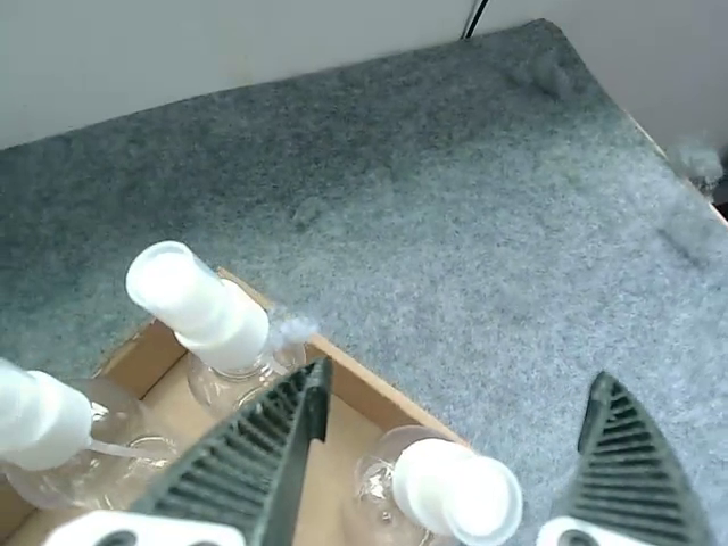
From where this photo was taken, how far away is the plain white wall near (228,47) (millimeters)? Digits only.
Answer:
334
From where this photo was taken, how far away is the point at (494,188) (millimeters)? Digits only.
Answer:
343
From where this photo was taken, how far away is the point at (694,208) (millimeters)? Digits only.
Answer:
345
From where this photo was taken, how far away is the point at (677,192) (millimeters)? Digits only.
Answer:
354
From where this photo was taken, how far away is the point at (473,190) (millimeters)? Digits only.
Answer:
341
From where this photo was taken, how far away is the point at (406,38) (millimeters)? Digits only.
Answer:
388
